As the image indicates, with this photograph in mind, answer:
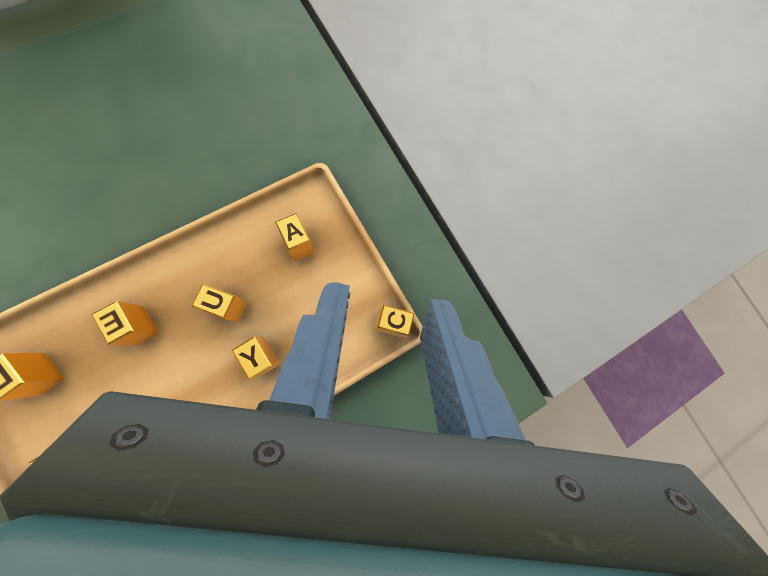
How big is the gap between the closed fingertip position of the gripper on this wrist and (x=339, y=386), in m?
0.072

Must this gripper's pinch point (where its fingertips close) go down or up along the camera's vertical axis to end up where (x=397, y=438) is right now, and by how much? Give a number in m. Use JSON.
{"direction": "down", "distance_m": 0.016}

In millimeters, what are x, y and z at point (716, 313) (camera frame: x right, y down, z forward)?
(1148, 88, 1214)

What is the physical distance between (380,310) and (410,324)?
0.020 meters

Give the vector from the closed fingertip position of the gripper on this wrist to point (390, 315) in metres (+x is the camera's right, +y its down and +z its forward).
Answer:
(0.003, 0.005, 0.039)

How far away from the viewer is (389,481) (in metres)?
0.054

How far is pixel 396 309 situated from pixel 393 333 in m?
0.017

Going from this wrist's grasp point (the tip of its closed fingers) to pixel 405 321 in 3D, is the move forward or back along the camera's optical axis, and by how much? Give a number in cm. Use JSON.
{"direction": "forward", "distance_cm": 3.9}

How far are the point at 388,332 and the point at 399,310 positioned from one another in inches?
0.72

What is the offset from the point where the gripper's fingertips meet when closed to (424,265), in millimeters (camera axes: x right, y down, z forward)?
(25, -25, 77)

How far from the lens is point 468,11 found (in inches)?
10.52

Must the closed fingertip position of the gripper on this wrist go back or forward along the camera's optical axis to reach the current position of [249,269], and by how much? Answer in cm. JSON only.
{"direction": "forward", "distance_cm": 6.0}

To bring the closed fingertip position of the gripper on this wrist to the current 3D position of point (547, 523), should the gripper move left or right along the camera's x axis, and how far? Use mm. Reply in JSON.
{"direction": "right", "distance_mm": 24}

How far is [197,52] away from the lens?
0.237 metres

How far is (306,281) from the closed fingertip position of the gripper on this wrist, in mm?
81

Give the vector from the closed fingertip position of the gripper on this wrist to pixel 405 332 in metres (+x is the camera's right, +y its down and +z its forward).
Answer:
(0.011, 0.014, 0.038)

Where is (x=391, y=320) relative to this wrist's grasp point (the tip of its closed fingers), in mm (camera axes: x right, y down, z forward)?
(3, 7, 38)

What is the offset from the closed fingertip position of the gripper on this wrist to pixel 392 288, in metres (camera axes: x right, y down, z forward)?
(0.004, -0.010, 0.062)

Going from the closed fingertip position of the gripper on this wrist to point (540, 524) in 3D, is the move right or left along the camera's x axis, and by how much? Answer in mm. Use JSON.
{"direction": "right", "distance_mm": 23}

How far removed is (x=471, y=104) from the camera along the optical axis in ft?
0.833
